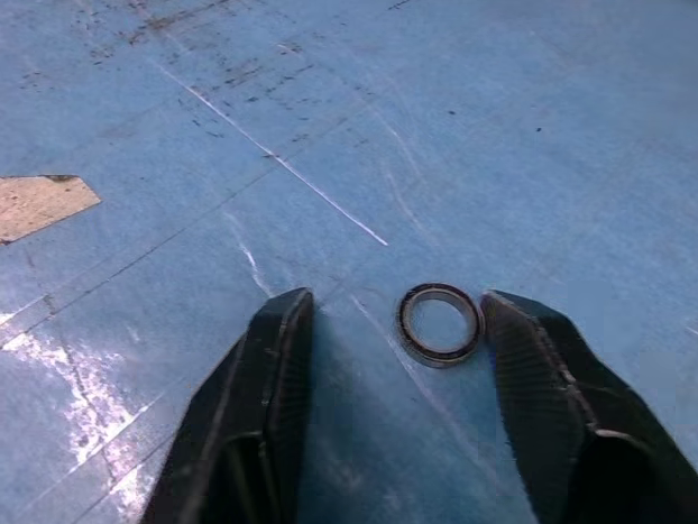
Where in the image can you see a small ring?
[439,324]

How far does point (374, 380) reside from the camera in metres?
0.095

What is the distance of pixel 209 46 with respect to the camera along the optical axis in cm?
15.8

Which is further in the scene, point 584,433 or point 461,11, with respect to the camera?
point 461,11

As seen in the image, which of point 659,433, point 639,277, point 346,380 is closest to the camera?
point 659,433

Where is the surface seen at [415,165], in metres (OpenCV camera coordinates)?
(0.020, -0.029, 0.134)

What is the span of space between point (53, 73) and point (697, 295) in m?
0.204

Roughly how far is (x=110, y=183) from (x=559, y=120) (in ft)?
0.476

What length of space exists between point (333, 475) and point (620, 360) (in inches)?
2.83

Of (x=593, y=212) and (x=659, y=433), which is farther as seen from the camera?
(x=593, y=212)

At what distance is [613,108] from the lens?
16.0 centimetres

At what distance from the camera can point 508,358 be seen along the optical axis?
9.1 centimetres

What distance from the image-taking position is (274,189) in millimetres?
123

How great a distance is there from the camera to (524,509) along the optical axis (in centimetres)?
8.3

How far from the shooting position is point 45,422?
85 millimetres

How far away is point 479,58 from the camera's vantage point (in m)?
0.169

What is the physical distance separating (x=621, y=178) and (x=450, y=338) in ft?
0.279

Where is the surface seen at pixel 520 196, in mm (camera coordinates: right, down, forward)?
(51, -19, 130)
